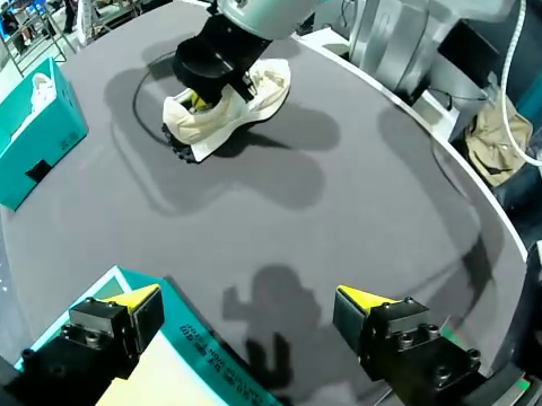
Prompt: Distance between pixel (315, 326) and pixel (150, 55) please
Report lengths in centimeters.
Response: 78 centimetres

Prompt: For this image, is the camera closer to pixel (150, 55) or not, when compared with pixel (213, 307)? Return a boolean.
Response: False

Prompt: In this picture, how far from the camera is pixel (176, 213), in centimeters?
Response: 36 centimetres

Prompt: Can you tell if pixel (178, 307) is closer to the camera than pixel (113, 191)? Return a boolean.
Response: True

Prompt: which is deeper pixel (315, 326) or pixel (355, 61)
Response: Pixel (355, 61)

